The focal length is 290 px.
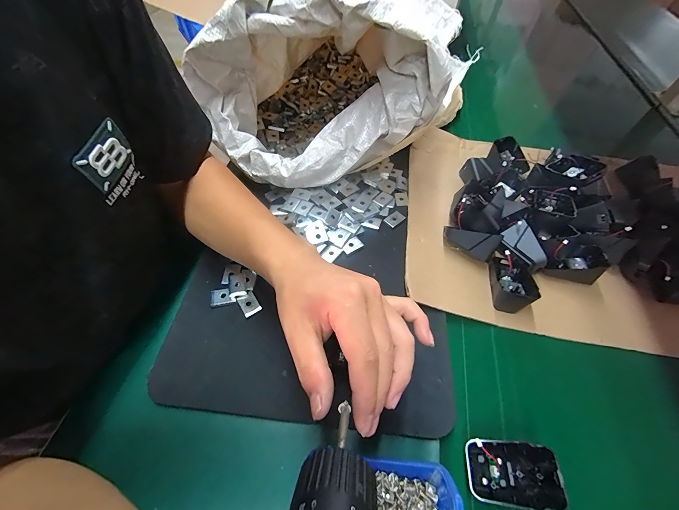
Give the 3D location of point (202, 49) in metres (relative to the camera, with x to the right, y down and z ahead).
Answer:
(-0.161, -0.241, 0.346)

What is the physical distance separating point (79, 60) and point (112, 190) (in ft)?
0.269

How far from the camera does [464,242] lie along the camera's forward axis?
0.375 meters

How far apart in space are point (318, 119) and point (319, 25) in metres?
0.224

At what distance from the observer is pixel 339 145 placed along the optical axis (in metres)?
0.411

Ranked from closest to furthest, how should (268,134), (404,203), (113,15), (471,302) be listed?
(113,15)
(471,302)
(404,203)
(268,134)

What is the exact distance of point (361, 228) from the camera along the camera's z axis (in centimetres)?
40.7

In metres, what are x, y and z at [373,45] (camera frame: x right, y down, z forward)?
(0.049, -0.300, 0.423)

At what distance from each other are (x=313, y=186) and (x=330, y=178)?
0.027 meters

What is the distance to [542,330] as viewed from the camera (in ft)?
1.128

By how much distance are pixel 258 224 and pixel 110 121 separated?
12.7 centimetres

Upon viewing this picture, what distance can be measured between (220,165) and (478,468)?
1.295 feet

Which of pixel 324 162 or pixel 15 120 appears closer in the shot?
pixel 15 120

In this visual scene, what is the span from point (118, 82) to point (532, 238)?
444 millimetres

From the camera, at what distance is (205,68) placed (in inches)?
15.22

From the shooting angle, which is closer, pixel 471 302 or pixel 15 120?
pixel 15 120

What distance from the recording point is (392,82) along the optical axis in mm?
383

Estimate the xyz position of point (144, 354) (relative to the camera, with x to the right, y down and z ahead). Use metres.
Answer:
(-0.201, 0.102, 0.304)

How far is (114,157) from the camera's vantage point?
0.216 m

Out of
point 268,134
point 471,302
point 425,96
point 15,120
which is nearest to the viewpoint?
point 15,120

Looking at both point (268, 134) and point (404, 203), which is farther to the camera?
point (268, 134)

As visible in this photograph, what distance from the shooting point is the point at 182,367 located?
0.979 ft

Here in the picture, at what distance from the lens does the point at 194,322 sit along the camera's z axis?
32.7 centimetres
